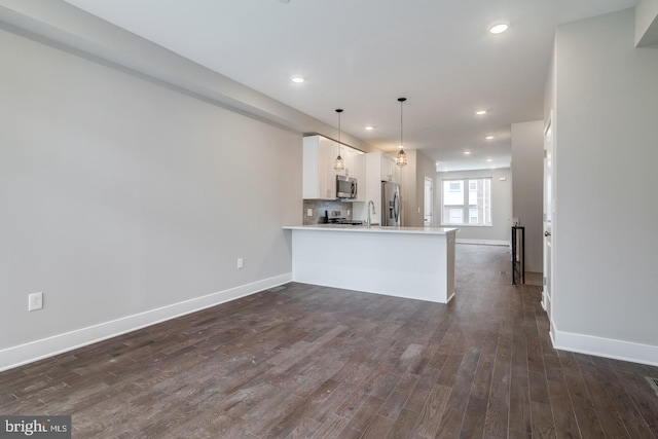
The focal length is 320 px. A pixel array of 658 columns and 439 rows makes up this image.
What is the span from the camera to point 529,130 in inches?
217

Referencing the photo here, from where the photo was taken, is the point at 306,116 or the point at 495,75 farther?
the point at 306,116

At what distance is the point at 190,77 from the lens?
327cm

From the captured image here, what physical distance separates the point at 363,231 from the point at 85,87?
331 centimetres

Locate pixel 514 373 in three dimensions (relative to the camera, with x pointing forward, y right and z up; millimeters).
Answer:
(2254, 1302, -1082)

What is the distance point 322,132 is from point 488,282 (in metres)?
3.68

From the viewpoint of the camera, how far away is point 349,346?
271 cm

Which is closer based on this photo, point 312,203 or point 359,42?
point 359,42

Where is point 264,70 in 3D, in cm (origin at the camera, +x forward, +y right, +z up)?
(350, -70, 162)

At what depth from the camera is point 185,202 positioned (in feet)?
11.6

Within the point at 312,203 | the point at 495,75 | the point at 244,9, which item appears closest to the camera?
the point at 244,9

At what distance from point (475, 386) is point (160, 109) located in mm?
3664

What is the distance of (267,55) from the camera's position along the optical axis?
315 cm

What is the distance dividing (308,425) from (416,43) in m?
3.09

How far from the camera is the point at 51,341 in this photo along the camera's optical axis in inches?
99.8

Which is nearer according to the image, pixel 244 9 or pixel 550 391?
pixel 550 391

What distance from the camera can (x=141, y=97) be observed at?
3109 millimetres

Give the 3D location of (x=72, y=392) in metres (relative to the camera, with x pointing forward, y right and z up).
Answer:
(2.03, -1.62, -1.09)

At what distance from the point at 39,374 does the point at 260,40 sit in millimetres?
3105

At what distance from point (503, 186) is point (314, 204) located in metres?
8.01

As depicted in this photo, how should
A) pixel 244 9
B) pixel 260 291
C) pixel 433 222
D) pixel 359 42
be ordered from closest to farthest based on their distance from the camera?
1. pixel 244 9
2. pixel 359 42
3. pixel 260 291
4. pixel 433 222

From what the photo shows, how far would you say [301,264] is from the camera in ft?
16.8

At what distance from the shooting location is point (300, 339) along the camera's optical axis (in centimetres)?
287
